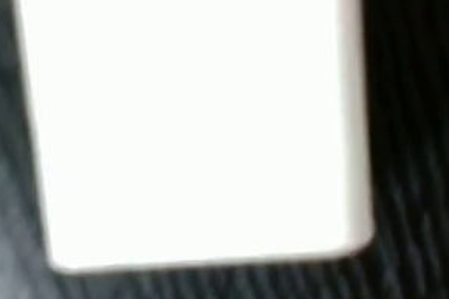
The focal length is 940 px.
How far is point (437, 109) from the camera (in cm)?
16.2
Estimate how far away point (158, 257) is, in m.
0.139
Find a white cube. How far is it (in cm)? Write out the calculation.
Pixel: (188, 2)
Opposite edges: (26, 76), (362, 50)
Span in the image = sqrt((362 - 26)^2 + (76 - 50)^2) = 337 px
Real span: about 4.8 cm
Distance = focal length * real span / span in the image = 940 * 4.8 / 337 = 13.4 cm
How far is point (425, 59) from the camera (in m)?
0.160
